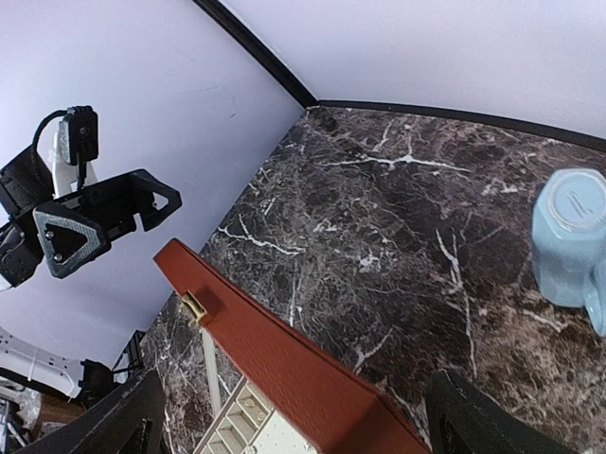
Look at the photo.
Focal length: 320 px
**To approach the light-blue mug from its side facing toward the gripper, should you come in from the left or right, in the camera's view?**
left

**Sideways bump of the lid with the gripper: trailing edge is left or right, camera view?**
left

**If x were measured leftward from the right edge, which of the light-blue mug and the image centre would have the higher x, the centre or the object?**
the centre

